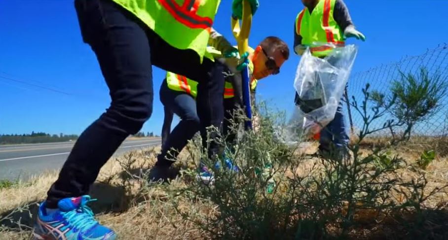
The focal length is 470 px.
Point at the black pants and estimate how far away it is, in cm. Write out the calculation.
Location: (186, 122)
Endpoints: (162, 136), (233, 98)
Span in the image = √((233 - 162)² + (136 - 98)²) = 81 px
Physical span ≈ 44.1 cm
Distance from the camera = focal length × physical span / span in the image = 470 × 44.1 / 81 = 255.9 cm
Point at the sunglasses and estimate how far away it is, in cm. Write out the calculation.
Location: (271, 64)
Endpoints: (262, 48), (277, 74)
Span in the image = √((277 - 262)² + (74 - 48)²) = 30 px
Physical span ≈ 17.7 cm
Distance from the camera = focal length × physical span / span in the image = 470 × 17.7 / 30 = 277.3 cm
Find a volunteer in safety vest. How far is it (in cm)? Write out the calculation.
Location: (186, 102)
Endpoints: (150, 174), (278, 38)
Span in the image = √((278 - 150)² + (174 - 38)²) = 187 px
Physical span ≈ 110.7 cm
Distance from the camera = focal length × physical span / span in the image = 470 × 110.7 / 187 = 278.2 cm
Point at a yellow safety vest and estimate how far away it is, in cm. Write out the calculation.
Location: (193, 84)
Endpoints: (167, 83), (253, 69)
Span in the image = √((253 - 167)² + (83 - 69)²) = 87 px
Physical span ≈ 52.7 cm
Distance from the camera = focal length × physical span / span in the image = 470 × 52.7 / 87 = 284.7 cm
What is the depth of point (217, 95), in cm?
209.4
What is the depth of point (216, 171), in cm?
159.6
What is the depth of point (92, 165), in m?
1.650
